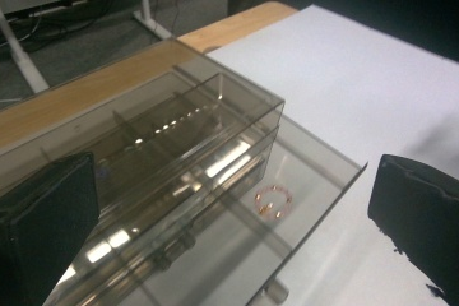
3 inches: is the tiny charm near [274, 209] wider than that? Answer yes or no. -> No
